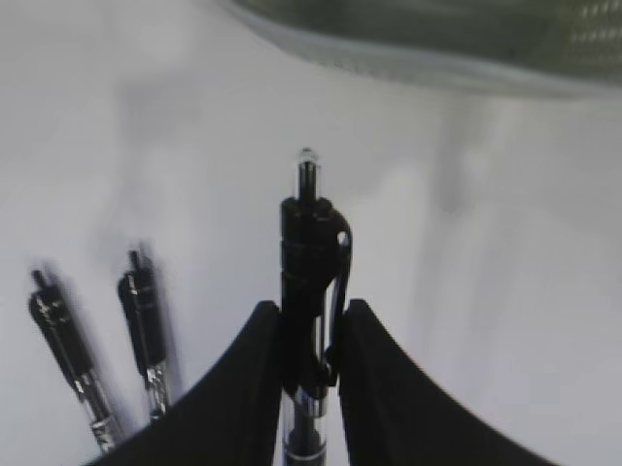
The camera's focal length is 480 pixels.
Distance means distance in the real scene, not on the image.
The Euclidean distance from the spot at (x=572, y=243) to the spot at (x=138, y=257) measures 200 millimetres.
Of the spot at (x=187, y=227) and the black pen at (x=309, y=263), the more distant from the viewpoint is the spot at (x=187, y=227).
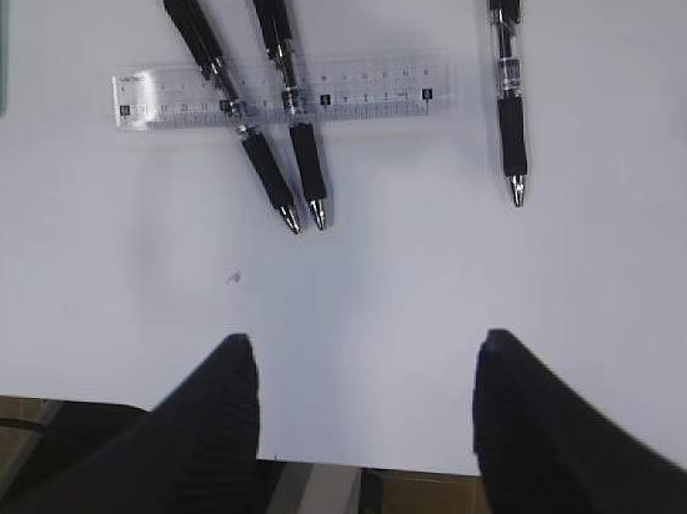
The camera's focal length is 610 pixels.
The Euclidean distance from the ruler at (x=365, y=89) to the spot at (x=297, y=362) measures 146 millimetres.
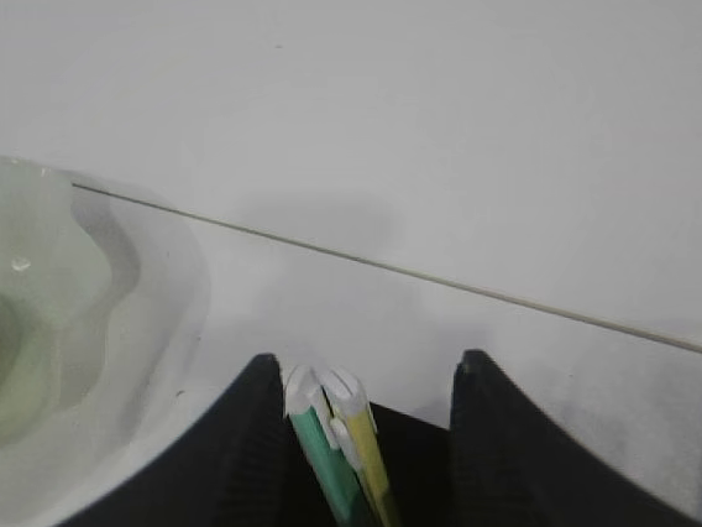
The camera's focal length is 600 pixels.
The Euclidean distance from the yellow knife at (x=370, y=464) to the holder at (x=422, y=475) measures 19 millimetres.
